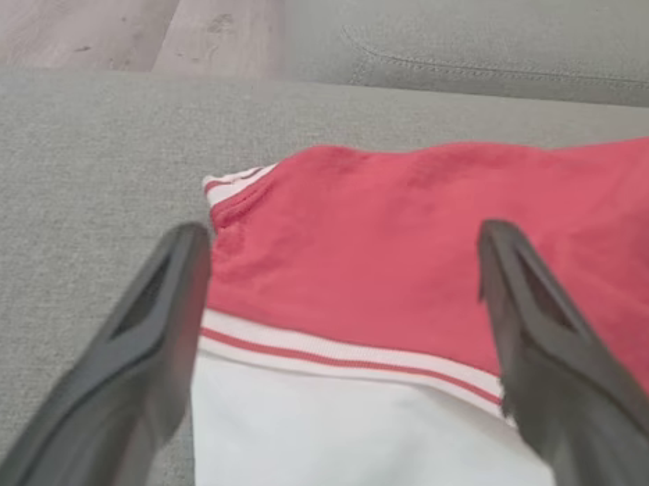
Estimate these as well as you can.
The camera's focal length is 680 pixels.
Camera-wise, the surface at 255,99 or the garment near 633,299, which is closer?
The garment near 633,299
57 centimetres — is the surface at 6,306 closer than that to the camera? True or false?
True
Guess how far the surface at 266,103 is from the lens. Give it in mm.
Approximately 408 millimetres
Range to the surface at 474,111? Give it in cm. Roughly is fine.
Approximately 43 centimetres
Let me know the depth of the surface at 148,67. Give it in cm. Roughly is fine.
Approximately 133 centimetres
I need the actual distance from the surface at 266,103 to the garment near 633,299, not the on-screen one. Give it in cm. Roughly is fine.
Approximately 25 centimetres
